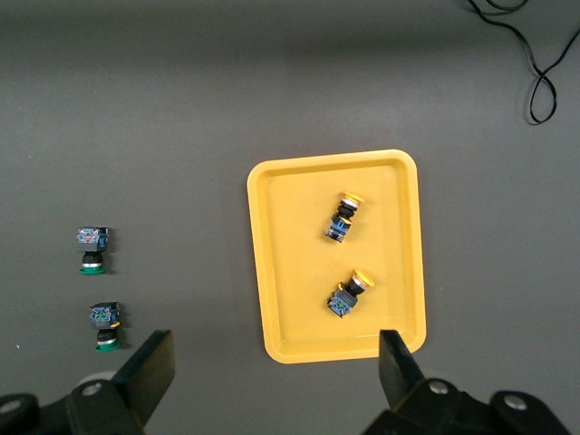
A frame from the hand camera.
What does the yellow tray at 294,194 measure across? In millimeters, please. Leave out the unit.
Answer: 268
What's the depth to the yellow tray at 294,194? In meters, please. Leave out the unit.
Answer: 0.580
